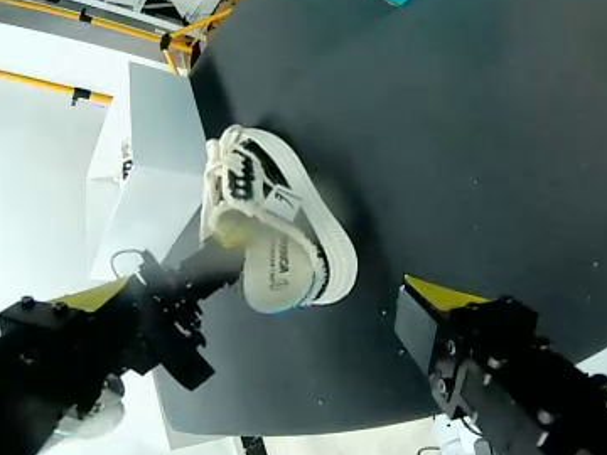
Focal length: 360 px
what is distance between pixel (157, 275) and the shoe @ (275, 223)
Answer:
They're about 4.6 inches apart.
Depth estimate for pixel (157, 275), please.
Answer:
It's roughly 11.4 inches from the lens.
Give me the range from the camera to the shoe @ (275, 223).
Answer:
The depth is 12.9 inches.
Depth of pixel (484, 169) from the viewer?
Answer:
Depth: 9.7 inches.
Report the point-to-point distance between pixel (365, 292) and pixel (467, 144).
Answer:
Best guess: 6.4 inches.
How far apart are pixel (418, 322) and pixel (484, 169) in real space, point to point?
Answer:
Close to 7.7 inches.
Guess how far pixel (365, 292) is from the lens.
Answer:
Pixel (365, 292) sits about 13.0 inches away.
